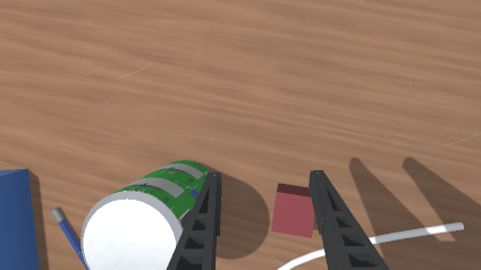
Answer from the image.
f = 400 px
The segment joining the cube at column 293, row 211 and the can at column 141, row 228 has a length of 12.6 cm.
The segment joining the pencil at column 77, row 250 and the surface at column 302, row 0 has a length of 29.9 cm.
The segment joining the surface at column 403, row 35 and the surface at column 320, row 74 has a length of 7.2 cm.
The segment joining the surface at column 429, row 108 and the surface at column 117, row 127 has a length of 26.7 cm.
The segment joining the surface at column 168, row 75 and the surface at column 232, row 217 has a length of 13.7 cm.
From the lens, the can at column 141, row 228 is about 23.7 cm away.
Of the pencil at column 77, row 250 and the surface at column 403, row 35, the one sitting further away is the pencil at column 77, row 250.
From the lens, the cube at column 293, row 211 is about 31.5 cm away.
